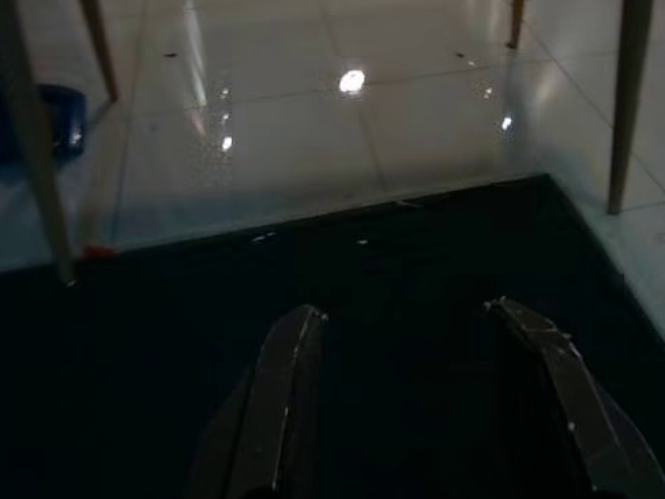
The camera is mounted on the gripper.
The range from the camera to the surface at 371,242 is 40.2 in.
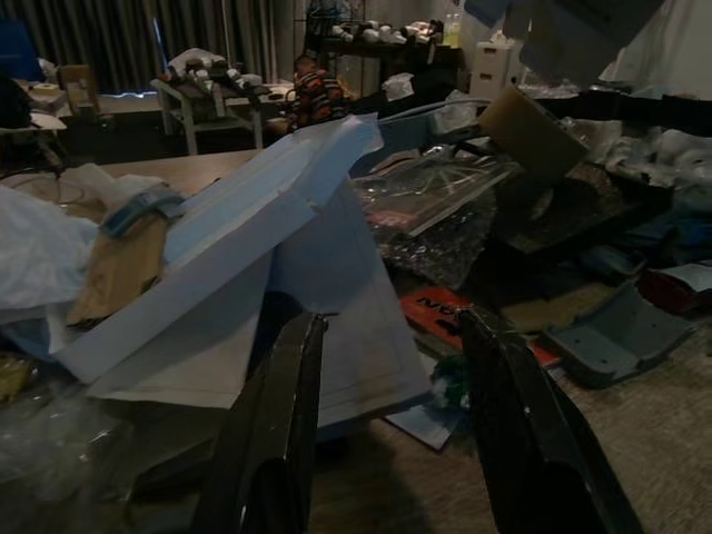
The range from the camera to the surface at 614,511 is 2.4 in.
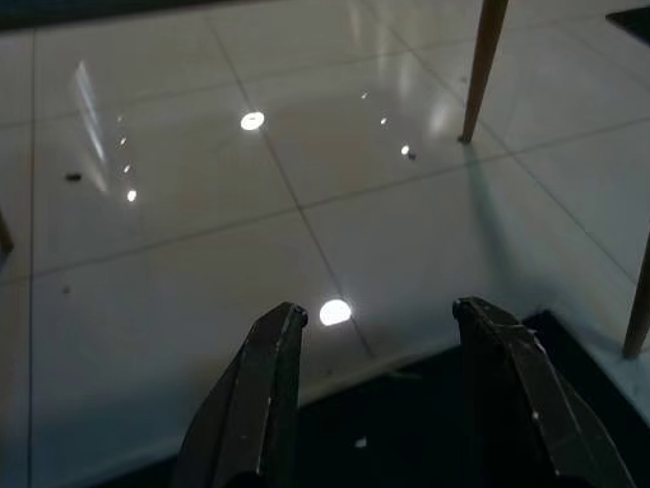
The range from the camera to the surface at 46,241 is 41.5 in.
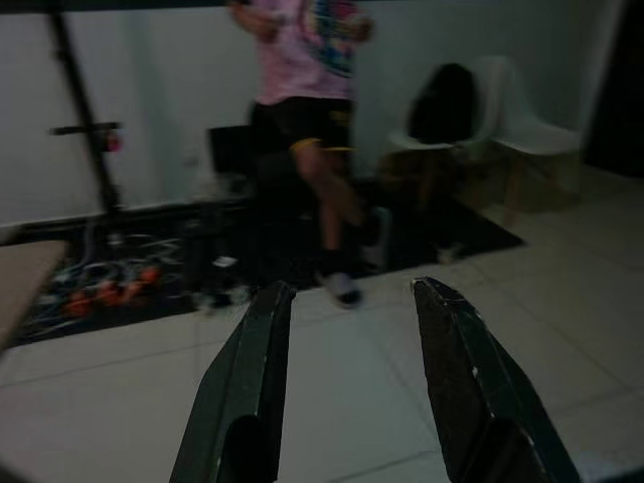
The range from the camera to the surface at 321,38 is 52.0 in.
